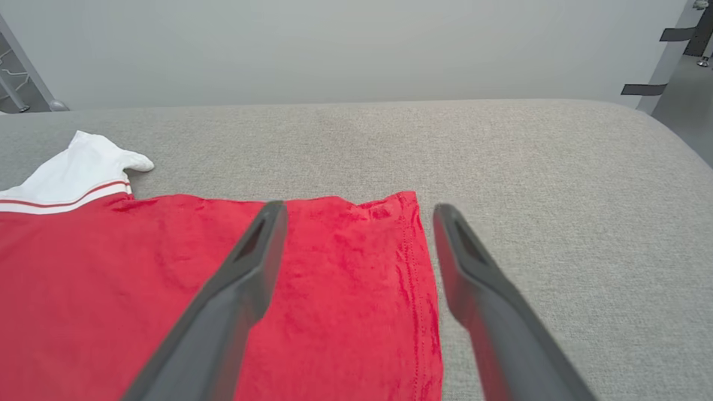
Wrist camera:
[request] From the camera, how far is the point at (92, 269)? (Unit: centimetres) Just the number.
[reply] 26.6
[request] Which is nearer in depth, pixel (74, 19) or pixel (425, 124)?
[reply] pixel (425, 124)
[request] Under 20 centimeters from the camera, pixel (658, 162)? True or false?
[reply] False.
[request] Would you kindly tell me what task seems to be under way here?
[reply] The gripper seems to be handling or folding a piece of fabric.
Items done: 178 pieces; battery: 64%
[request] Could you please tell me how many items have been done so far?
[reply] 178 pieces
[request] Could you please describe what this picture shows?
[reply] Two dark, blurry gripper fingers reach over a red piece of fabric with a white, red-striped part at its left, lying on a grey textured surface.
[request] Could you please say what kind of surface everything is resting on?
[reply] It is a flat, grey surface with a textured, fabric-like look.
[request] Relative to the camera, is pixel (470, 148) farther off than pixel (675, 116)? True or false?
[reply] False.
